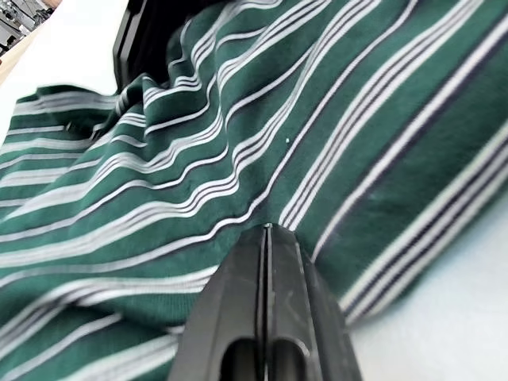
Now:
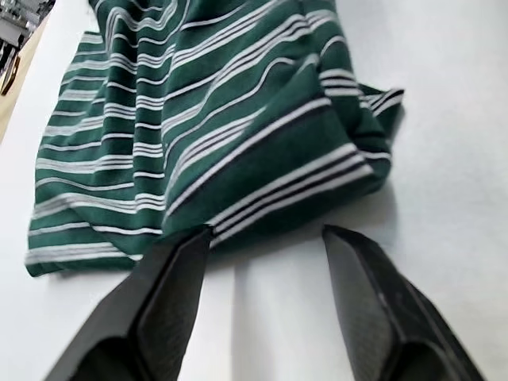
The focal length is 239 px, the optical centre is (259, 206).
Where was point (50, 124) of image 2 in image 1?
out of view
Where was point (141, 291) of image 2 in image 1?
on the gripper
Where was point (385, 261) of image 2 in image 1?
on the gripper
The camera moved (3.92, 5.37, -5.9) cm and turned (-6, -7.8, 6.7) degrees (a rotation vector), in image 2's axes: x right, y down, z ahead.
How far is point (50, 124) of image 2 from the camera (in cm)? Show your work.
Same point in image 1: out of view, so can't triangulate
Depth ≈ 23.9 cm
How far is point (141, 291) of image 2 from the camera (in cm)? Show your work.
Same point in image 1: it moves with the camera, so can't triangulate
Depth ≈ 5.8 cm
